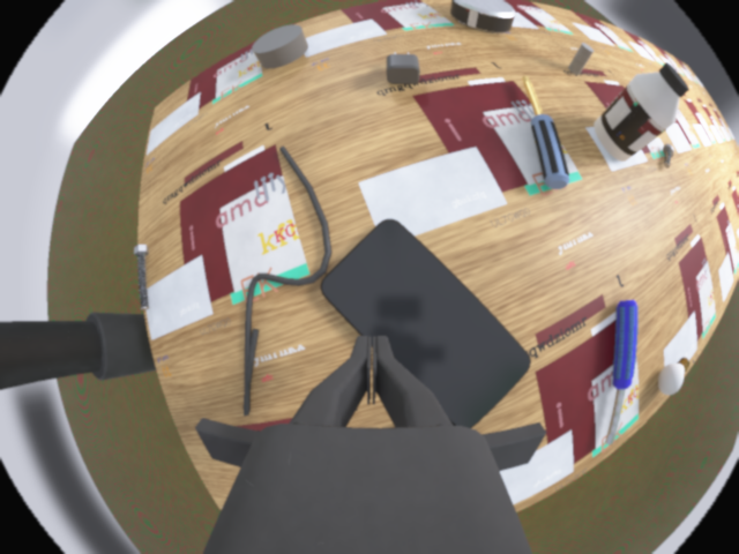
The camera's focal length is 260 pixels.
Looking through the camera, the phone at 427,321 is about 155 mm away.
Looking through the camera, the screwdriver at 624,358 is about 124 mm away.
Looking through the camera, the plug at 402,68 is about 168 mm away.
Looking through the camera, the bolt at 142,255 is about 191 mm away.
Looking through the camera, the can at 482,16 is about 167 mm away.
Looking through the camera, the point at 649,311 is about 137 mm away.
